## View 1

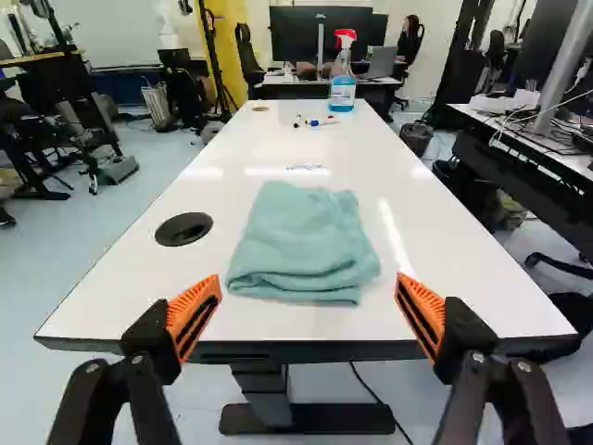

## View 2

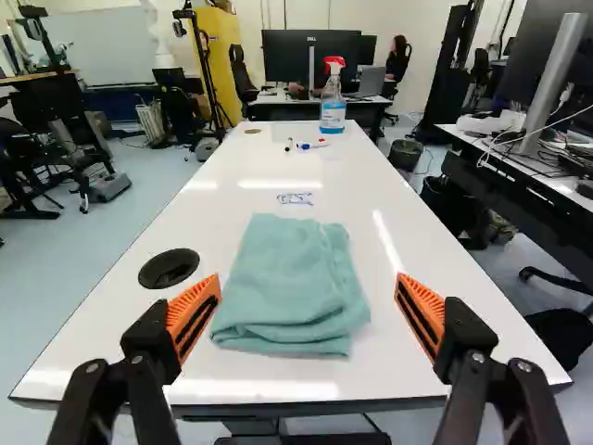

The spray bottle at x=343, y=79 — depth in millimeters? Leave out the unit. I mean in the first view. 835
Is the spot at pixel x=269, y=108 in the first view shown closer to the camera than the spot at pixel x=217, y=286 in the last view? no
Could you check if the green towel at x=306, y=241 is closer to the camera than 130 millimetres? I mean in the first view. no
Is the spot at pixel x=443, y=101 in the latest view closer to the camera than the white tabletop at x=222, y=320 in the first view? no
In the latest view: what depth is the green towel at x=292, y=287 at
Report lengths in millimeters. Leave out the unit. 278
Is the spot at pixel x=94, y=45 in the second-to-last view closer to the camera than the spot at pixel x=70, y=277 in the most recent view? no
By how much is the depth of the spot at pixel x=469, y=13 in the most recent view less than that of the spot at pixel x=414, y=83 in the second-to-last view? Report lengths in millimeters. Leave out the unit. 1598
